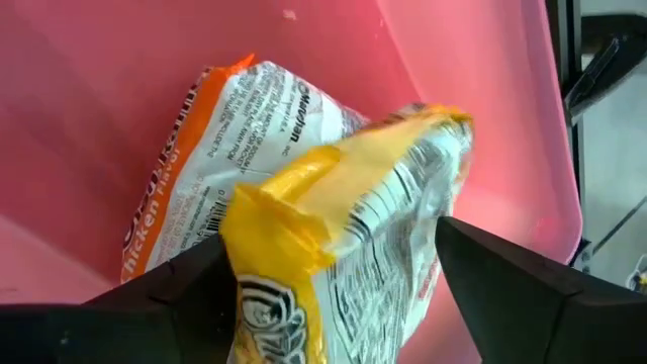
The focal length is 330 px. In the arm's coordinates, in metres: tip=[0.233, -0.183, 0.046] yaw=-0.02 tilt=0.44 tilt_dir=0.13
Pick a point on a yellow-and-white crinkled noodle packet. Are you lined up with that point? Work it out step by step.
Yellow-and-white crinkled noodle packet: at (353, 233)
Spot straight below the gripper: (353, 235)
Error right in the picture ≈ -0.016 m
Error up in the picture ≈ 0.017 m
Picture right, in the arm's axes = (cos(yaw), sin(yaw)) = (cos(-0.02), sin(-0.02)) = (1.000, -0.020)
Picture up, in the arm's axes = (-sin(yaw), cos(yaw)) = (0.020, 1.000)
Move = error right × picture right + error up × picture up = -0.016 × (1.000, -0.020) + 0.017 × (0.020, 1.000) = (-0.016, 0.017) m
New position = tip + move = (0.233, -0.183) + (-0.016, 0.017) = (0.217, -0.166) m
Length of the move = √((-0.016)² + 0.017²) = 0.023 m
Lined up (within 0.02 m)? 0.023 ≥ 0.02, so no
